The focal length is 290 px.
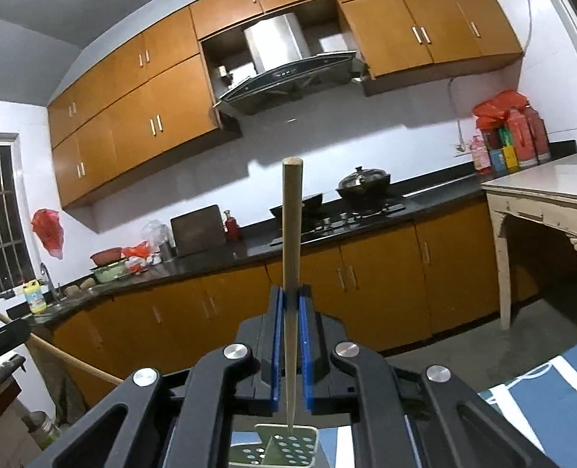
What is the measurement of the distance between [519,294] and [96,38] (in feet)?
11.662

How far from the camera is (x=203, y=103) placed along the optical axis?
158.1cm

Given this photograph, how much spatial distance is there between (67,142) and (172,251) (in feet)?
4.316

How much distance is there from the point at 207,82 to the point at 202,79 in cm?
4.1

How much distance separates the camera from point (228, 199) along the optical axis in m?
2.055

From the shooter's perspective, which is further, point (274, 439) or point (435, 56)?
point (435, 56)

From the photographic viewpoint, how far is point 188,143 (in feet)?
5.563

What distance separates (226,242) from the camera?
6.760 ft

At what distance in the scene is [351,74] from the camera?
5.297 feet

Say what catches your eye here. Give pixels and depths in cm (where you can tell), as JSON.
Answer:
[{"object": "holder", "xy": [286, 467], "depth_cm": 22.4}, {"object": "longer chopstick", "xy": [291, 243]}]

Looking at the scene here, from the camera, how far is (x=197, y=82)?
1.561 m

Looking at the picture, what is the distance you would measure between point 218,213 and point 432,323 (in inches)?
61.18

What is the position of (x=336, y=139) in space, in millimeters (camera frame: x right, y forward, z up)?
(314, 1851, 621)

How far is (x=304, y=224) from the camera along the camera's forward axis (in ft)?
5.338

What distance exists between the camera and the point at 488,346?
117.1 centimetres

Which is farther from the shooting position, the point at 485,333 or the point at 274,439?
the point at 485,333

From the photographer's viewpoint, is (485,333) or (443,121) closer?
(485,333)

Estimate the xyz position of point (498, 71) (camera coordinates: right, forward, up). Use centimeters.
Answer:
(156.1, 150.9, 118.1)
